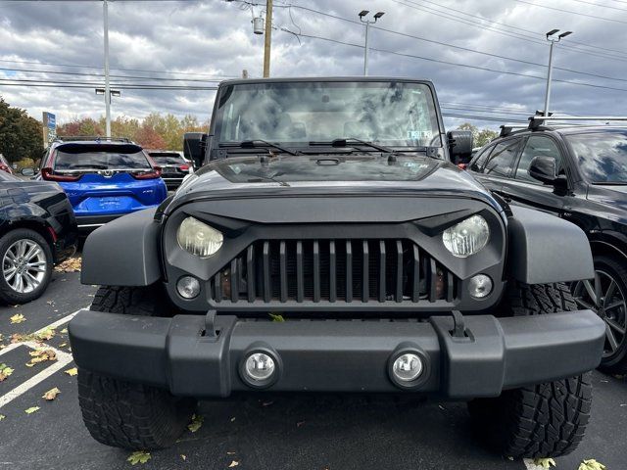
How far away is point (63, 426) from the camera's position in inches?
108

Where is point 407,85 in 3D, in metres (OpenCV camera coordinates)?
(0.68, -1.09, 3.38)

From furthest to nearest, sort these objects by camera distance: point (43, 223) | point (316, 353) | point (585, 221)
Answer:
point (43, 223) → point (585, 221) → point (316, 353)

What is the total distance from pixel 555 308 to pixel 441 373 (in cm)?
67

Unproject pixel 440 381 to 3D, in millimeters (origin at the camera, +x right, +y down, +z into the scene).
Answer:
(470, 543, 1718)

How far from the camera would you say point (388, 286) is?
1.97 meters

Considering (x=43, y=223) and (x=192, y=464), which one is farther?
(x=43, y=223)

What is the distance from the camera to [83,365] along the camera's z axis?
74.5 inches

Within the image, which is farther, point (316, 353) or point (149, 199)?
point (149, 199)

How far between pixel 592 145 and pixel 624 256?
140 centimetres

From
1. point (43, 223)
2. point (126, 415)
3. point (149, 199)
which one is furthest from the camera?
point (149, 199)

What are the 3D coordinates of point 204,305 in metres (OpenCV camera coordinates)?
(-0.46, 0.29, 1.95)

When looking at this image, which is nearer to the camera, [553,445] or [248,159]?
[553,445]

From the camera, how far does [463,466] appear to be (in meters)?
2.35

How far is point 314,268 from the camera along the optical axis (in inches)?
73.8

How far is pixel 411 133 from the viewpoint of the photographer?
3229 mm

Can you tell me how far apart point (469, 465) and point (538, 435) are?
1.39ft

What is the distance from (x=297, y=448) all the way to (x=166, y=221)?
1.44 meters

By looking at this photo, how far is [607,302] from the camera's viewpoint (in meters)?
3.46

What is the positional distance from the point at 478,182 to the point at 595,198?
204 centimetres

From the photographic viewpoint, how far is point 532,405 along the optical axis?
6.70 feet

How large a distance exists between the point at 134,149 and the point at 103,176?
0.84 metres

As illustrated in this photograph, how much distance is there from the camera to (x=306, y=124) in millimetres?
3283
